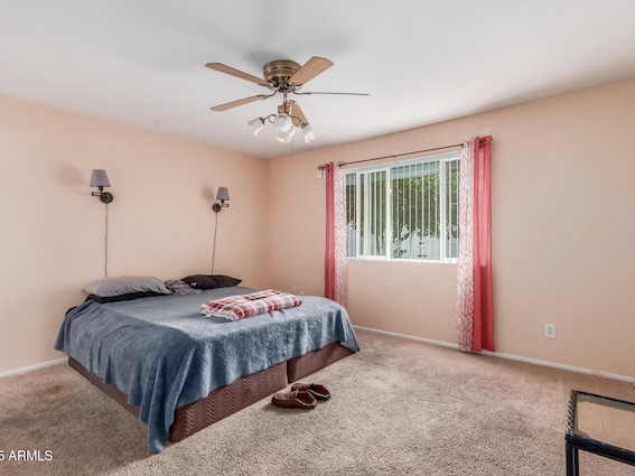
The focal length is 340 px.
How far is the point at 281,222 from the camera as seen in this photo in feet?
17.5

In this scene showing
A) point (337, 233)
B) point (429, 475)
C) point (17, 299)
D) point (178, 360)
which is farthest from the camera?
point (337, 233)

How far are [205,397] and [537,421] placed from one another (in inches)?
82.1

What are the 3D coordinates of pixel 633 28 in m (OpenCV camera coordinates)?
(1.94, -1.28, 2.00)

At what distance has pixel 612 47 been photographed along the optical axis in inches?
86.8

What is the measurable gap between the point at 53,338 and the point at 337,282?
303cm

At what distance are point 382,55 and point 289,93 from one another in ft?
2.69

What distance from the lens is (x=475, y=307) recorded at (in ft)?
10.9

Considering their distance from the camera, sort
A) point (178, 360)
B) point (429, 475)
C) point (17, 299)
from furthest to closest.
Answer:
point (17, 299) > point (178, 360) > point (429, 475)

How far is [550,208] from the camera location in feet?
9.86

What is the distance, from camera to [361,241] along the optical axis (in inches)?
174

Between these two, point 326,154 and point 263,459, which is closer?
point 263,459

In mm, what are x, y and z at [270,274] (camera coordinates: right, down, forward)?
(-752, 597, 5514)

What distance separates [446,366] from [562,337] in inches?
41.8

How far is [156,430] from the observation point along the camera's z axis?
75.8 inches

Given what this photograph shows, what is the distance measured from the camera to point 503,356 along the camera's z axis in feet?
10.7

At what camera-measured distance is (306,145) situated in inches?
183

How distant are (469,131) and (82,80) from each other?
11.6 ft

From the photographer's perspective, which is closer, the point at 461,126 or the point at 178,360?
the point at 178,360

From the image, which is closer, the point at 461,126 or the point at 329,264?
the point at 461,126

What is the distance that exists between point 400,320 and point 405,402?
1655mm

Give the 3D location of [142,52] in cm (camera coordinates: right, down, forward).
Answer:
(-118, -126, 236)

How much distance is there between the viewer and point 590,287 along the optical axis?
9.20ft
